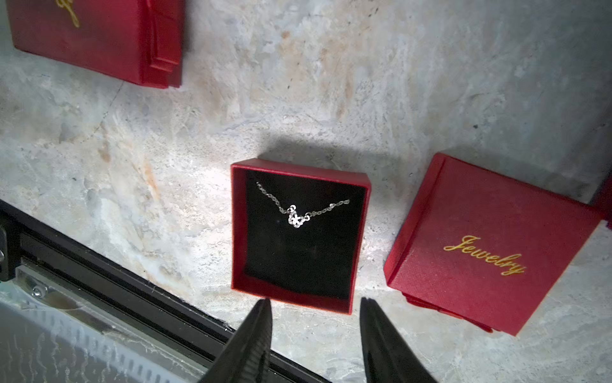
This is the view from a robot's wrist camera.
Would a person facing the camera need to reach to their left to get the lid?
yes
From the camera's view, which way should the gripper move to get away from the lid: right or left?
left
